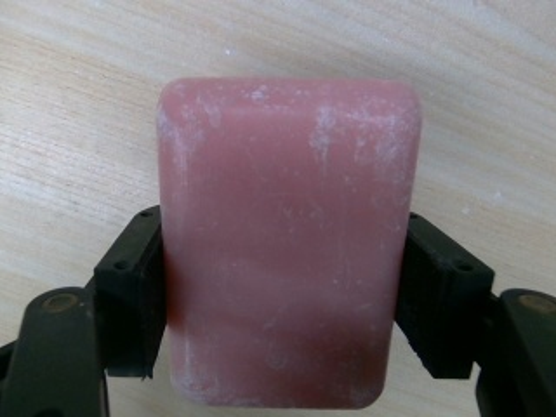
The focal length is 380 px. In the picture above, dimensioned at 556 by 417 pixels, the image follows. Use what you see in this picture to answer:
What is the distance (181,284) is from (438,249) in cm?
5.3

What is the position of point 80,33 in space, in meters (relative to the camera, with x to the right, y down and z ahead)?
(-0.059, -0.053, 0.108)

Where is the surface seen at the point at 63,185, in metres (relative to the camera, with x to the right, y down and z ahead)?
(-0.073, -0.008, 0.121)

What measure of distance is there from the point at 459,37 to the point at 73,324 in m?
0.121

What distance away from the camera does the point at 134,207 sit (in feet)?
0.408

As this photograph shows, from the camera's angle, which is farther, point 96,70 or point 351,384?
point 96,70

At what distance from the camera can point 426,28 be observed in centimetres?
11.1

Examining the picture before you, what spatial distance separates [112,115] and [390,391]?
0.466ft

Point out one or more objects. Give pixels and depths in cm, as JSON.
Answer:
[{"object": "wooden table", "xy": [6, 131], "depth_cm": 11.5}]

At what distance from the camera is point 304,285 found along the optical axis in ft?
0.253

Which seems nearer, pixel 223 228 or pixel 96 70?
pixel 223 228

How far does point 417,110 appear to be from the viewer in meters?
0.072

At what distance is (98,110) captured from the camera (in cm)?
11.5

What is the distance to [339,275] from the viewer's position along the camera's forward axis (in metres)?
0.077

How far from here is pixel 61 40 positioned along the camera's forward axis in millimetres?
108

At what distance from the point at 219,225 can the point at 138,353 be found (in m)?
0.029

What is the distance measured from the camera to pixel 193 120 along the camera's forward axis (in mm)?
67
